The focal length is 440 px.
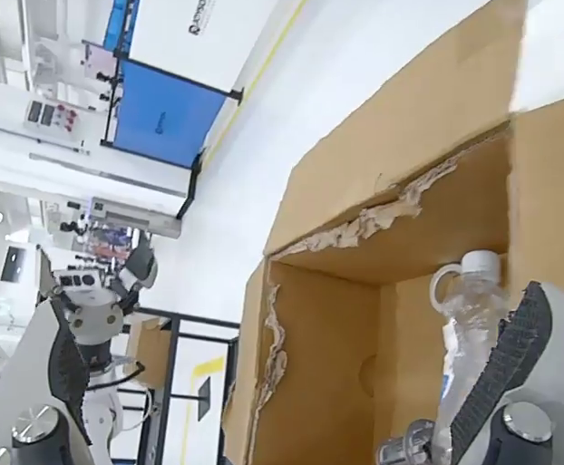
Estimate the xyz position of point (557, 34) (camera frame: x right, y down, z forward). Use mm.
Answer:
(247, -180, 388)

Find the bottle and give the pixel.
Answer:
(466, 319)

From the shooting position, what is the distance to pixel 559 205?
0.190 meters

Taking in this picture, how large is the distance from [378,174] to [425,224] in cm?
6.1

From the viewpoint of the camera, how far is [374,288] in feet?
1.763

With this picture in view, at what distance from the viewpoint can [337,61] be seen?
7.862 feet

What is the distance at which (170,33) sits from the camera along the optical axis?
3.385 m

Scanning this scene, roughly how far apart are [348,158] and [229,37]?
3.430 metres

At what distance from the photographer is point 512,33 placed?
24.2cm

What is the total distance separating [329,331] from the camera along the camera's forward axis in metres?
0.496

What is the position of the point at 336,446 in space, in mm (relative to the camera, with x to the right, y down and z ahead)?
(58, 244, 469)

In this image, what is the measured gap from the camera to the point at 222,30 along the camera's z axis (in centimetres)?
339.4

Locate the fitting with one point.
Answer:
[403, 456]

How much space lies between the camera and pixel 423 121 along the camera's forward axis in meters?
0.287
